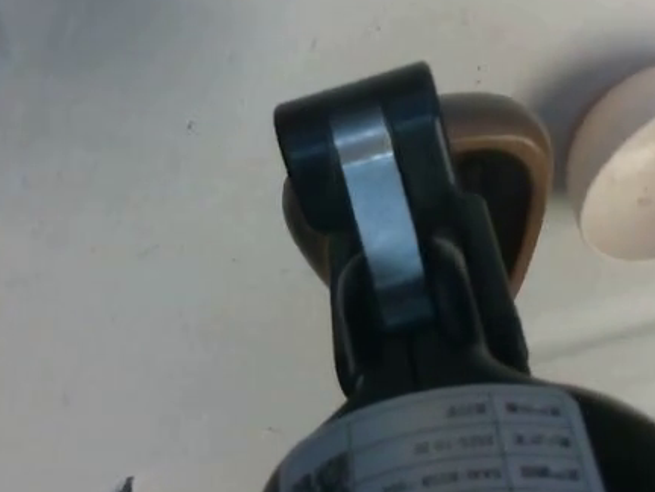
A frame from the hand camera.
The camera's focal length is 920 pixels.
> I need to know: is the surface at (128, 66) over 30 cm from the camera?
Yes.
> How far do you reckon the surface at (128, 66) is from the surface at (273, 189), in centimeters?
11.0 cm.
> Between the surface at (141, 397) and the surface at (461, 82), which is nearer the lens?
The surface at (461, 82).
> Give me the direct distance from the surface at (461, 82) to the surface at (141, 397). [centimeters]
27.9 cm.
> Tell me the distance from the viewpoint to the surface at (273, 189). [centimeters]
48.4 cm.
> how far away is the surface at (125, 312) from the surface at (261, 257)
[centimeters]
8.4 cm.
